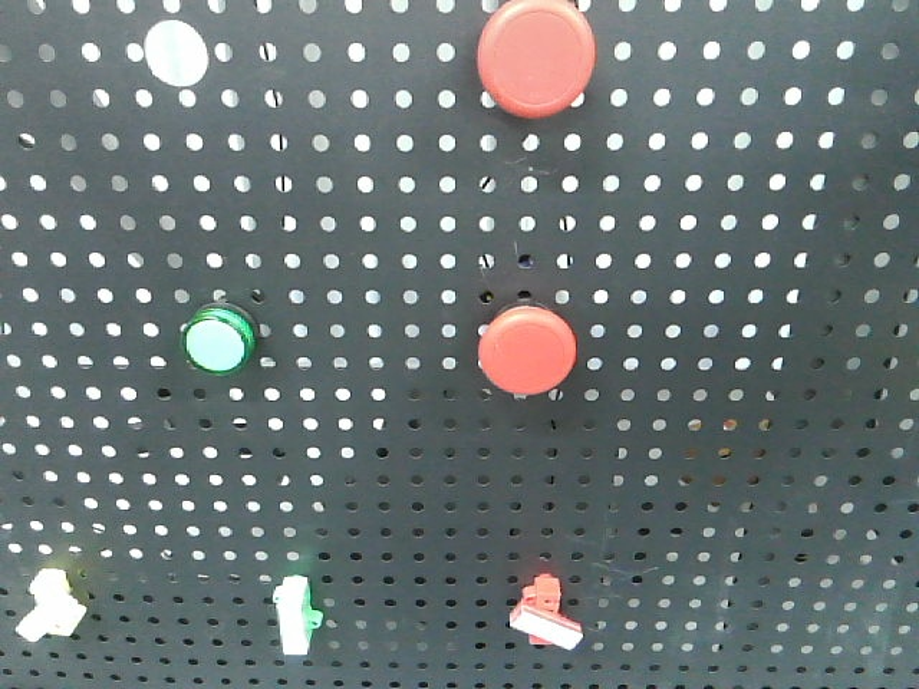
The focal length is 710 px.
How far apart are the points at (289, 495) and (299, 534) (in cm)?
2.4
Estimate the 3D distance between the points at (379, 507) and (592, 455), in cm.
10.5
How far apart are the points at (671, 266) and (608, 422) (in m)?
0.077
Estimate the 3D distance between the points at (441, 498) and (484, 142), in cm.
16.8
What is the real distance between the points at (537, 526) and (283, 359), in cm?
14.7
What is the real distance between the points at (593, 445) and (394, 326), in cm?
10.7
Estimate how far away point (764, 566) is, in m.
0.358
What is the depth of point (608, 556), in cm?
35.8
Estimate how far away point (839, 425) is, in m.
0.322
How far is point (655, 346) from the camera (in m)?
0.302
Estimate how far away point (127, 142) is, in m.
0.269
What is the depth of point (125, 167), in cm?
27.3
